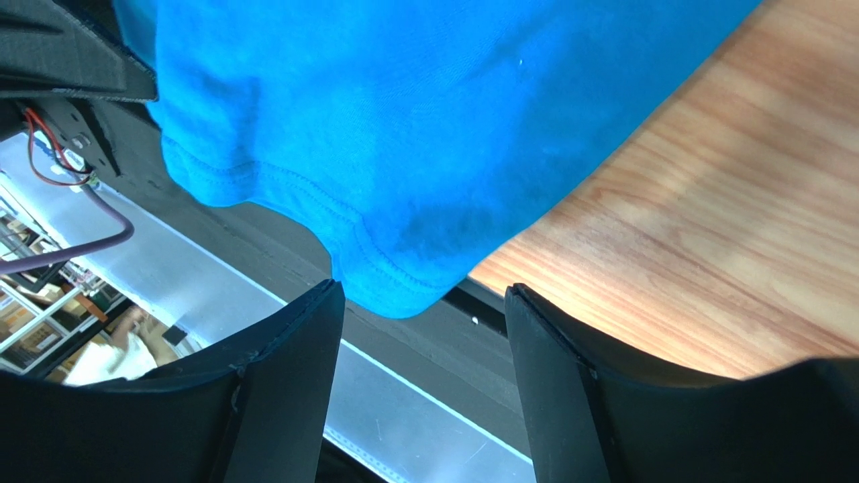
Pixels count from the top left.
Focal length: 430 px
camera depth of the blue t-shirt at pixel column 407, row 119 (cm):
14.3
